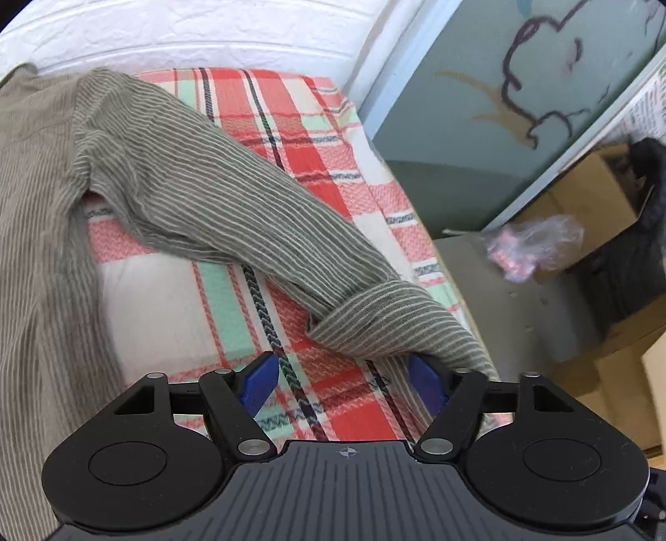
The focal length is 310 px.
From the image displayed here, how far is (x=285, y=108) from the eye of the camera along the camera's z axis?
274 millimetres

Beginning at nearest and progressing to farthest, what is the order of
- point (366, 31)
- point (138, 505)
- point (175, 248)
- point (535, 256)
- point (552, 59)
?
point (138, 505)
point (175, 248)
point (366, 31)
point (552, 59)
point (535, 256)

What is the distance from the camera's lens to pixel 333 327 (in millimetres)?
170

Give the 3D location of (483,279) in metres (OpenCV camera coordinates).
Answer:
(0.509, -0.014, 1.067)

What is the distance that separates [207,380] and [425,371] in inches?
3.31

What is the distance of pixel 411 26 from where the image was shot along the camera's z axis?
334 mm

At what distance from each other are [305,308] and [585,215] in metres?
1.273

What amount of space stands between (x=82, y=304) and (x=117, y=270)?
0.038 meters

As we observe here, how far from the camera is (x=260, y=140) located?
240mm

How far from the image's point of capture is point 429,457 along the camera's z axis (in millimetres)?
55

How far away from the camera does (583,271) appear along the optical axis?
5.030 feet

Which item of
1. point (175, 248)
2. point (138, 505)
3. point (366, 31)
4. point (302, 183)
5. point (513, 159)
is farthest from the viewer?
point (513, 159)

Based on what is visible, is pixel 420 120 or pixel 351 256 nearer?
pixel 351 256

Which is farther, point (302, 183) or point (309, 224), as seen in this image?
point (302, 183)

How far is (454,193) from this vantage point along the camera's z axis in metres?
0.875

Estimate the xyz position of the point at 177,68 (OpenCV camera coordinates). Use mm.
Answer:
(-192, -246, 254)

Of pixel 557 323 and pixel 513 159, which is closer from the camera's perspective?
pixel 513 159

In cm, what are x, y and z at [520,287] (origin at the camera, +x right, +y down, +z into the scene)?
(72.5, 2.0, 114.1)

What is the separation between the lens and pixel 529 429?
58 mm

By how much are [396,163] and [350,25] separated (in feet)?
1.152

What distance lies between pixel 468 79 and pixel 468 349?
1.818 ft

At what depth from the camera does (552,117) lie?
0.656 meters

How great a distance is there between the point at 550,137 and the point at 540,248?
434 mm
